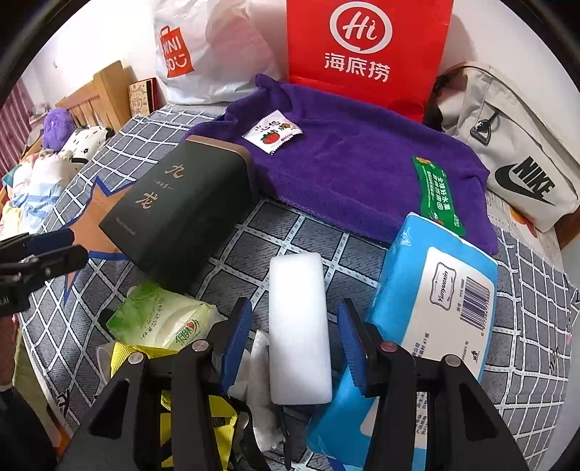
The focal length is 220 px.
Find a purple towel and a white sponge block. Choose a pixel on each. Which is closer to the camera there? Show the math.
Purple towel: pixel (355, 163), depth ≈ 23.8 cm
White sponge block: pixel (300, 326), depth ≈ 9.8 cm
Comparison: 9.8 < 23.8
Answer: white sponge block
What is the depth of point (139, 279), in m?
0.167
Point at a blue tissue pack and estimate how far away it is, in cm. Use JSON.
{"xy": [431, 312], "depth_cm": 10.1}
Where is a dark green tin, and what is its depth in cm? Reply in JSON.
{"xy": [185, 210], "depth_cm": 13.2}
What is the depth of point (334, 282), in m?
0.171
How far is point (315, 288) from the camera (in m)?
0.105
